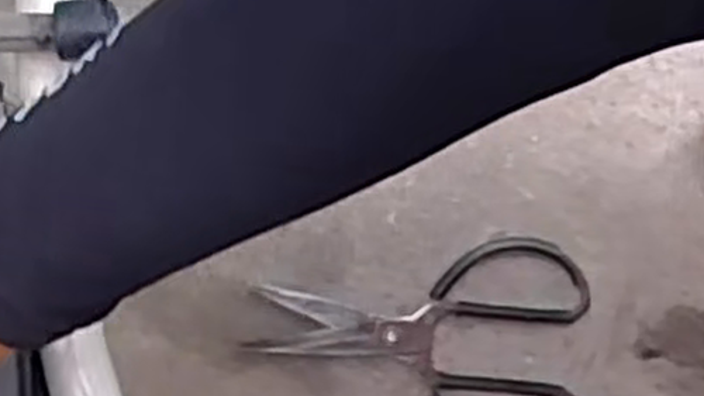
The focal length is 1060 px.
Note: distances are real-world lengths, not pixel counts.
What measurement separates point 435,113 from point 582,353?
41.7 cm

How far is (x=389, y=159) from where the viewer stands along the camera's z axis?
29.8 cm

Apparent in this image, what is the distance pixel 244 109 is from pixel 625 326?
17.90 inches

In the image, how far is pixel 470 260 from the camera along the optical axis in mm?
683

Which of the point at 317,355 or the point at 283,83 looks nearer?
the point at 283,83

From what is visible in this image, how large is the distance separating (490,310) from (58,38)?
34.4cm

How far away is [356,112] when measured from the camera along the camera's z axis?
28.5 centimetres

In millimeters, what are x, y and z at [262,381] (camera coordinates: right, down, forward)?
(-57, 116, 674)

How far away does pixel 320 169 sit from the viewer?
293mm

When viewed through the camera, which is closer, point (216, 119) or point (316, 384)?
point (216, 119)

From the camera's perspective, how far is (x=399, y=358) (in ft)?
2.200

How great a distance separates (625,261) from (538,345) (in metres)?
0.080

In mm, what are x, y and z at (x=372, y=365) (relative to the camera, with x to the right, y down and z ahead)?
(13, 107, 671)

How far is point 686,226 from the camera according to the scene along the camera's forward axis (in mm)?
683

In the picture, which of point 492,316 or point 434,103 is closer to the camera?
point 434,103

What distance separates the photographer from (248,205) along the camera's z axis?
294mm

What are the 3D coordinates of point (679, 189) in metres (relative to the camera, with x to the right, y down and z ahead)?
(0.215, -0.006, 0.686)

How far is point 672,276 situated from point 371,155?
43.7 centimetres

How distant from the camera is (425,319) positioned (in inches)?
26.55

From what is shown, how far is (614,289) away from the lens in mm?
677

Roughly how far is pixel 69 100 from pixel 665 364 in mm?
484
